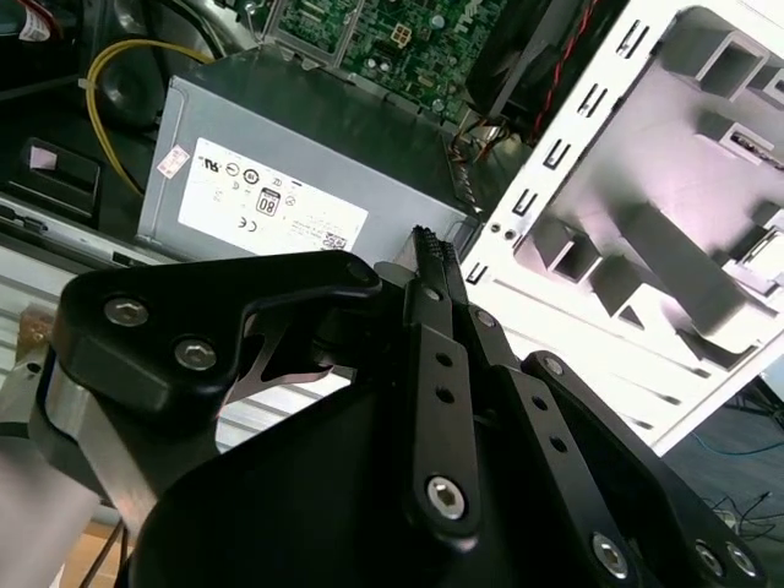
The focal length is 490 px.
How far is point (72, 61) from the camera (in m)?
0.312
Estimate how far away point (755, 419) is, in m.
1.667
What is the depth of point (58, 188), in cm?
21.6
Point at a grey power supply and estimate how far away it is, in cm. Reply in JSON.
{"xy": [278, 159], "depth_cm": 20.5}
